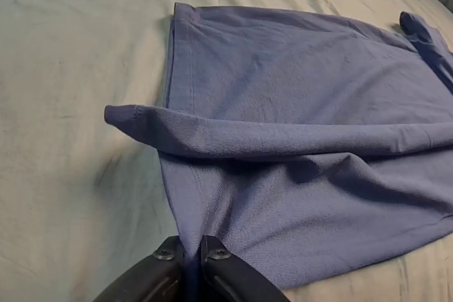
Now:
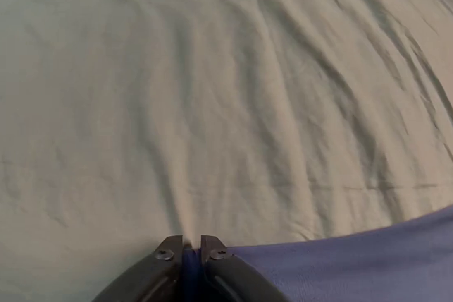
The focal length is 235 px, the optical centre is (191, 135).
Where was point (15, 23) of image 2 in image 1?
[57, 6]
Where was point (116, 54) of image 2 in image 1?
[135, 17]
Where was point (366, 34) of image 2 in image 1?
[298, 7]
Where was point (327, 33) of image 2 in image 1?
[267, 6]
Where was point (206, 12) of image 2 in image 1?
out of view
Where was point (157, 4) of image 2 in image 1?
out of view
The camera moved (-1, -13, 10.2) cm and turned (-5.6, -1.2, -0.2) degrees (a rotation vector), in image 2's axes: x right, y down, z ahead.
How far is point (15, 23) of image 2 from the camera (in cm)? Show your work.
Same point in image 1: (57, 6)
Lens distortion: too large to triangulate
Depth ≈ 23.6 cm
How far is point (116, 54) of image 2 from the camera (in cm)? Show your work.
Same point in image 1: (135, 17)
Lens distortion: too large to triangulate
Depth ≈ 18.6 cm
